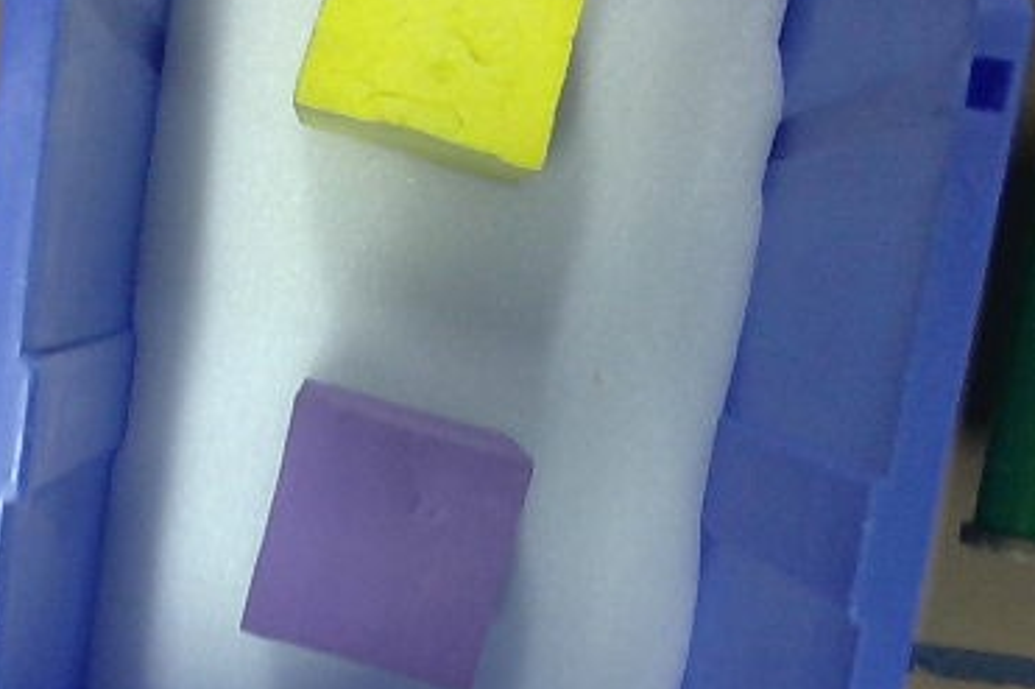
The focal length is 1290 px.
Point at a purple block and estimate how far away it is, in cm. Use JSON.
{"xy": [386, 550], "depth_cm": 31.3}
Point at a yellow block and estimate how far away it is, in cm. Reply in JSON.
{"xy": [442, 40], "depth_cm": 29.9}
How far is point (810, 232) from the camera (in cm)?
32.8
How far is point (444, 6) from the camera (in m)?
0.30
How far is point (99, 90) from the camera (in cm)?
29.9
